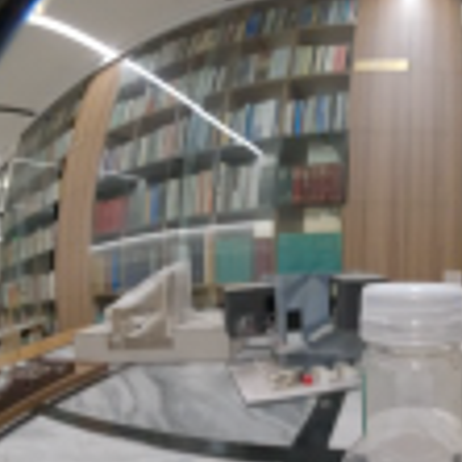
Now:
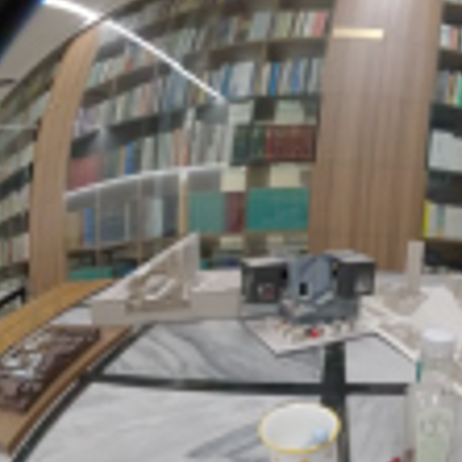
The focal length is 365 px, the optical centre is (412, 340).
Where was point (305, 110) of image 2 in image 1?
[336, 149]
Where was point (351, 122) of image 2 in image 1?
[382, 159]
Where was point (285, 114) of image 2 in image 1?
[314, 156]
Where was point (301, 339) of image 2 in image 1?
[288, 386]
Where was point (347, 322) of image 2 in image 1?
[355, 366]
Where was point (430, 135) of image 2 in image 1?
out of view
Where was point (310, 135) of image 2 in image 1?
[339, 175]
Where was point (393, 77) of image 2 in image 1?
[422, 108]
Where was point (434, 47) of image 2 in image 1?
out of view
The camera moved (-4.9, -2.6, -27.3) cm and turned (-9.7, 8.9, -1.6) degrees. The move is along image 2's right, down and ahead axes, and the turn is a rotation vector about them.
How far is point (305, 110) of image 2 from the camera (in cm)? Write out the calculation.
Same point in image 1: (336, 149)
Lens distortion: too large to triangulate
Estimated depth ≈ 219.6 cm
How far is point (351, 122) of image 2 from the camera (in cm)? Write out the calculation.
Same point in image 1: (382, 159)
Lens distortion: too large to triangulate
Estimated depth ≈ 208.1 cm
